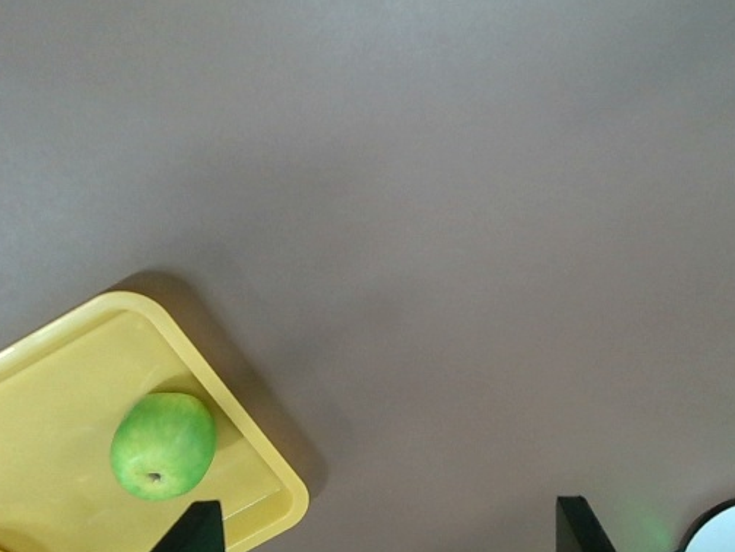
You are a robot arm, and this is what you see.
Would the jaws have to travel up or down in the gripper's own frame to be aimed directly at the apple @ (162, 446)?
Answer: The gripper should go down.
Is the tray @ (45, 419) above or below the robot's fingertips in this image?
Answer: The tray @ (45, 419) appears above the robot's fingertips in the image.
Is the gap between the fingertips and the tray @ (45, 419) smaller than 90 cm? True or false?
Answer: True
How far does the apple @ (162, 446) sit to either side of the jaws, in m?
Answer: Roughly 0.186 m left for the apple @ (162, 446).
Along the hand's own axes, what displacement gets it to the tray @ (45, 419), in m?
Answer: It's 0.304 m left, 0.072 m down and 0.297 m forward in the gripper's frame.
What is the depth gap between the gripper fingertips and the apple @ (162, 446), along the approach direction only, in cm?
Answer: Still 25.2 cm.
